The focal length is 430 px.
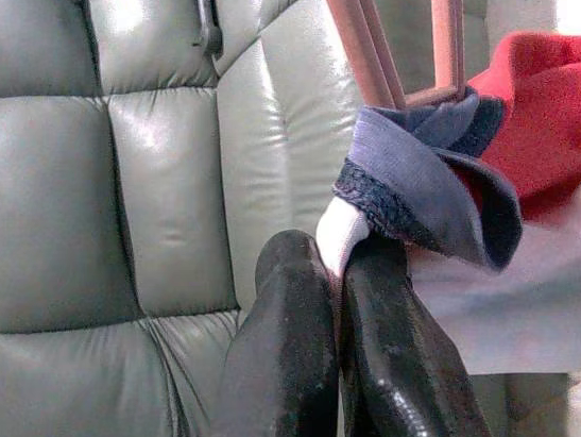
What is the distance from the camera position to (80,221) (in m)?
0.924

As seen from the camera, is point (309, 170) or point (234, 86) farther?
point (234, 86)

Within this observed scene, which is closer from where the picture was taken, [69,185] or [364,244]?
[364,244]

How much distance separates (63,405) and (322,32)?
0.883m

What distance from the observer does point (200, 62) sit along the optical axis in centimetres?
95.0

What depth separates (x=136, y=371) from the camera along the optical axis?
3.045 ft

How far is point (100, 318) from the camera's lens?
956 mm

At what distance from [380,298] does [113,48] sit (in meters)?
1.047

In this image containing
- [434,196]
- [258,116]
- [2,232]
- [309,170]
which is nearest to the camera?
[434,196]

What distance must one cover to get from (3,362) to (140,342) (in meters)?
0.279

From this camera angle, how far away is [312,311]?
0.065 meters

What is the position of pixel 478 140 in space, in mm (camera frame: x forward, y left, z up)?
(104, -46, 19)

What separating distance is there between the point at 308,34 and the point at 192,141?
420mm

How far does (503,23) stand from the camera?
2.590 ft

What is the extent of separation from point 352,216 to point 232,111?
2.728ft

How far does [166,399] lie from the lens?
92.2cm

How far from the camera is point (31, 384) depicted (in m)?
0.886

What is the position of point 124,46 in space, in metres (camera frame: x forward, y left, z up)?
(0.944, 0.364, 0.378)

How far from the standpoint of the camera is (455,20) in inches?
4.14

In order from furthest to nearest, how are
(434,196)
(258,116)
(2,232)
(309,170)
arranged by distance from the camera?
(2,232)
(258,116)
(309,170)
(434,196)

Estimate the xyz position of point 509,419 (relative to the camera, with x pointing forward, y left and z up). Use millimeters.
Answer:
(845, -449, -412)

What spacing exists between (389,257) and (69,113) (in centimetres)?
102.4

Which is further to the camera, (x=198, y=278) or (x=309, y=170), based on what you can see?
(x=198, y=278)
